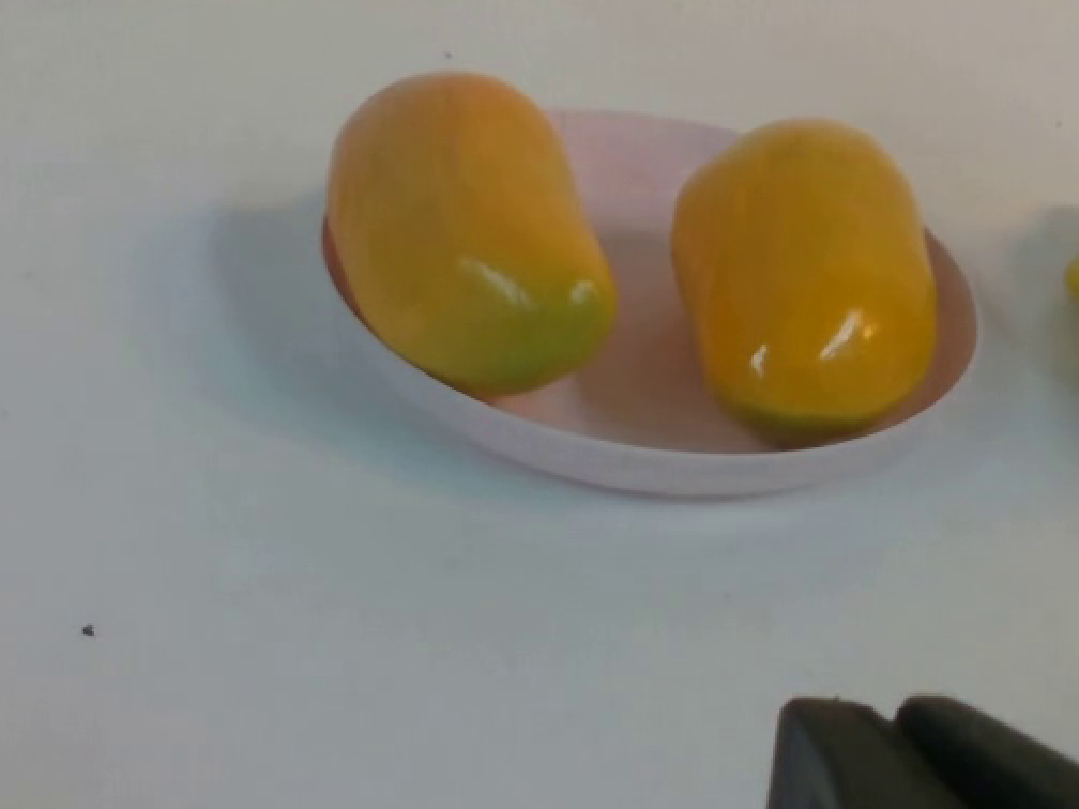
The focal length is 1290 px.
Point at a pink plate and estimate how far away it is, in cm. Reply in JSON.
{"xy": [634, 420], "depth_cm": 34.8}
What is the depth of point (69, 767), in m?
0.254
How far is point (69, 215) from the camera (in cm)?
40.9
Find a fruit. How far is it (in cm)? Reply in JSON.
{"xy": [472, 260], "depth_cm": 30.8}
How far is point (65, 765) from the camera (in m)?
0.255
